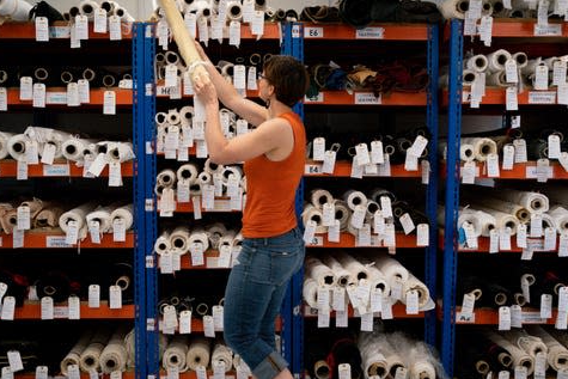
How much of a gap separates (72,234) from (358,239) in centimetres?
177

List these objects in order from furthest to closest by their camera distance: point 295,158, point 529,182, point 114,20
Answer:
point 529,182, point 114,20, point 295,158

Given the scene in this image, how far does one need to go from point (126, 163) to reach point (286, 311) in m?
1.39

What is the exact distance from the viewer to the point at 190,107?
3.44 meters

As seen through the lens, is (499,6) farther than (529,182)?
No

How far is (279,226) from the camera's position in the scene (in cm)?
257

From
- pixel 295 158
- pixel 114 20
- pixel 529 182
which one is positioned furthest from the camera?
pixel 529 182

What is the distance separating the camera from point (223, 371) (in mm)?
3449

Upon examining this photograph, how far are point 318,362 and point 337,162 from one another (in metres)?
1.27

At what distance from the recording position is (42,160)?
3.35m

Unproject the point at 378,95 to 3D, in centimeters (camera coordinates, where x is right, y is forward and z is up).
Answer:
(59, 343, 59)

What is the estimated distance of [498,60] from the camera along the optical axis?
3.41 meters

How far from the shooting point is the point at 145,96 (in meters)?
3.40

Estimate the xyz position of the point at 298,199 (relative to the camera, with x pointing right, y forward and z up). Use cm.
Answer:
(9, 344, -6)

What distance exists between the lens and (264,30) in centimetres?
340

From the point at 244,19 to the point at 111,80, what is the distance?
93cm

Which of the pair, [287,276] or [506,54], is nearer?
[287,276]

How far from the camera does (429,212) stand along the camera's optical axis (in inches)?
140

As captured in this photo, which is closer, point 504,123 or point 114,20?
point 114,20

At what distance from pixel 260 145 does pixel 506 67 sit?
1.84 metres

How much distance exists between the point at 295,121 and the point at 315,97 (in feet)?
3.00

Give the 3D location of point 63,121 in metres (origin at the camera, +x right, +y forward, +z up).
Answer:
(-1.78, 4.37, 0.55)

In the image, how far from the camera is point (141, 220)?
136 inches
